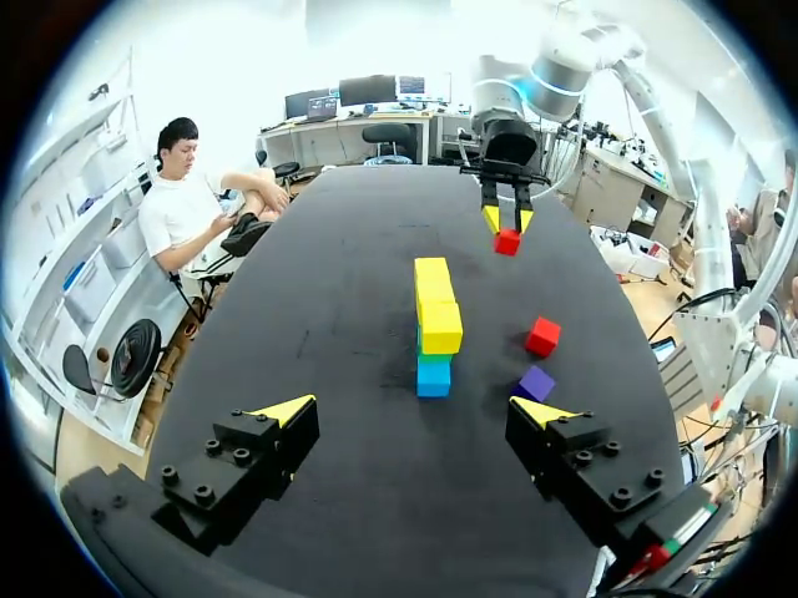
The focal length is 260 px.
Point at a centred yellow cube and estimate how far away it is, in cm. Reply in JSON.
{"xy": [442, 324], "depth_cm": 20.1}
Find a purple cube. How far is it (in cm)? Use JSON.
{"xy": [536, 385], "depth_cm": 22.4}
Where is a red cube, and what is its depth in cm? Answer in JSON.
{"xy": [544, 335], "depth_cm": 26.4}
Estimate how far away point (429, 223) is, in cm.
46.9
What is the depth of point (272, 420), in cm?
7.0
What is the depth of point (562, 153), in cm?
190.2
